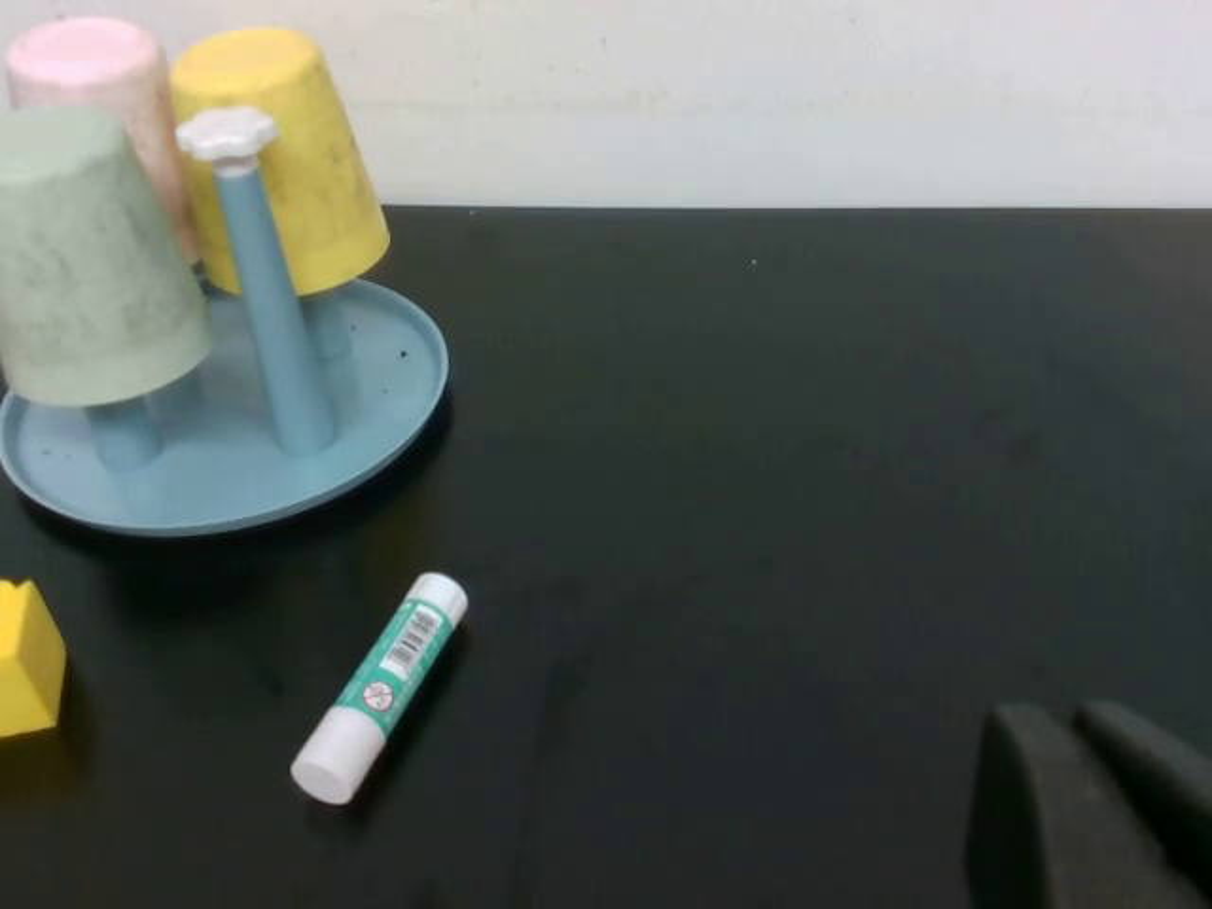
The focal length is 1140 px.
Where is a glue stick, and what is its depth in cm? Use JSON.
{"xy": [330, 767], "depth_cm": 32.7}
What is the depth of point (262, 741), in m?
0.358
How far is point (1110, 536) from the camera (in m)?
0.424
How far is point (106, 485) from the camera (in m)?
0.443
